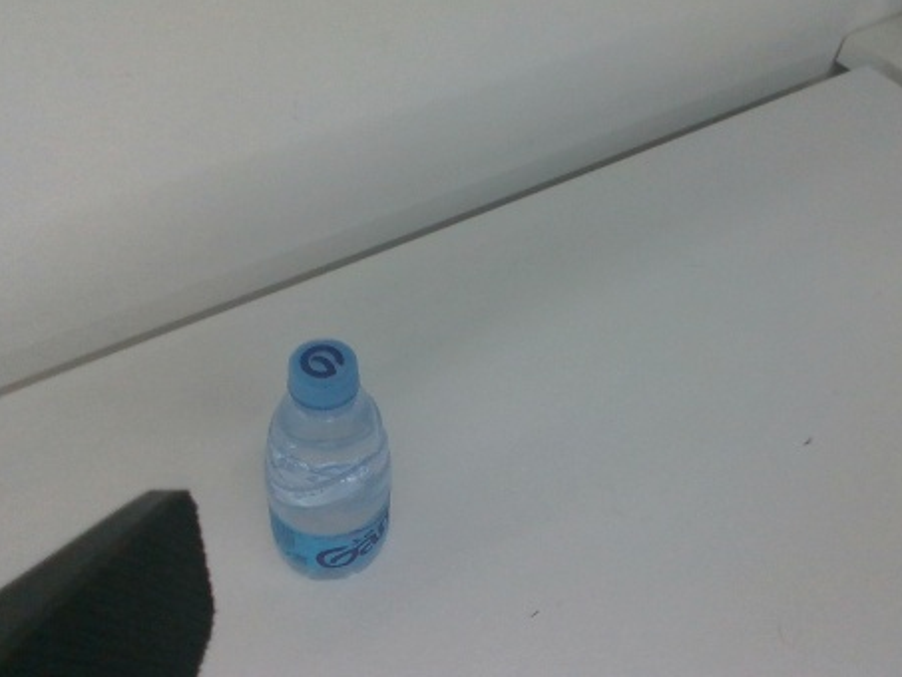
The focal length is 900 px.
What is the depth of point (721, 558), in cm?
55.8
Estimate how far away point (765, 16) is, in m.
0.869
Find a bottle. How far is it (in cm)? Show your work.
Location: (327, 466)
Edges: (267, 458), (389, 458)
Size in pixels = 389 - 267 = 122 px
True size ~ 6.1 cm
Depth = focal length * true size / size in pixels = 900 * 6.1 / 122 = 45.0 cm
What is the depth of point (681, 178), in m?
0.797
